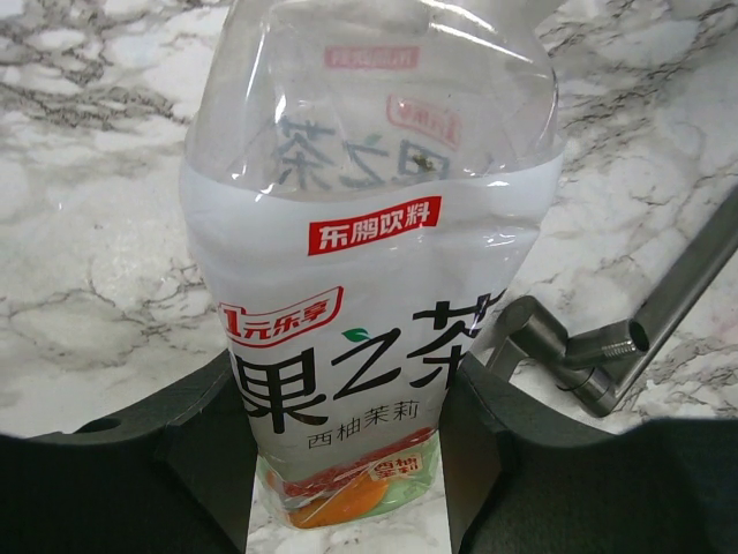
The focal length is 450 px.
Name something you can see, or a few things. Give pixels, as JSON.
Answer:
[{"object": "clear bottle", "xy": [369, 231]}]

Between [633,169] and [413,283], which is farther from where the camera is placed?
[633,169]

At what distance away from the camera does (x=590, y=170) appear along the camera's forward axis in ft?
0.933

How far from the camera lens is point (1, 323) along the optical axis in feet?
0.737

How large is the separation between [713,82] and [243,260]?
0.360 metres

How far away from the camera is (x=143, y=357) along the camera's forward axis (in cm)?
23.8

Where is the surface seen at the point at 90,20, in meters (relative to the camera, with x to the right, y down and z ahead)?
(-0.143, -0.133, 0.227)

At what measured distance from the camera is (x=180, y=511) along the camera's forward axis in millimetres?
75

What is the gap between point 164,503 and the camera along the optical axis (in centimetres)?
6.9

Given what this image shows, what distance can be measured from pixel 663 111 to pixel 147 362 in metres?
0.351

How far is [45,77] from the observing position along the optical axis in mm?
224

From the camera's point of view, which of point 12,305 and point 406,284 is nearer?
point 406,284

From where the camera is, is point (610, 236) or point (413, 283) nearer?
point (413, 283)

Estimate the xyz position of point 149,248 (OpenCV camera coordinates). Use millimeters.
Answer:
(-118, -18, 237)

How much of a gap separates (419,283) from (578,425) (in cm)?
3.7

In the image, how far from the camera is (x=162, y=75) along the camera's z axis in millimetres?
234

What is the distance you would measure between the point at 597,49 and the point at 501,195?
0.266 meters

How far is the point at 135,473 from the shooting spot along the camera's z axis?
0.199 feet
